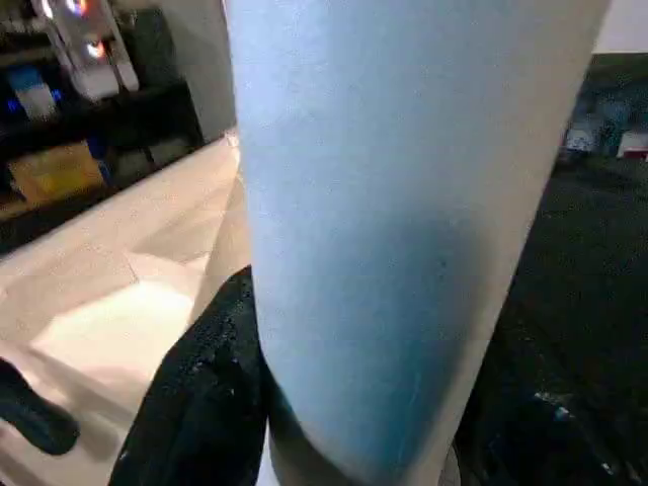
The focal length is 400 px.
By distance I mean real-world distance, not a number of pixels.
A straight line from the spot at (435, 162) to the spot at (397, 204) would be 0.7 cm long.
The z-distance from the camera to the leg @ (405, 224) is 5.0 cm.
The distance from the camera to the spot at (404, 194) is 4.8 cm.
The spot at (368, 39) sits 4.1 cm from the camera.
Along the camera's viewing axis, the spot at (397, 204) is 4.9 cm out.
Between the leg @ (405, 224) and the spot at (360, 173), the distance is 0.8 cm.
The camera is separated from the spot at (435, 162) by 4.6 cm.
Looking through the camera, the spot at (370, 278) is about 5.4 cm away.
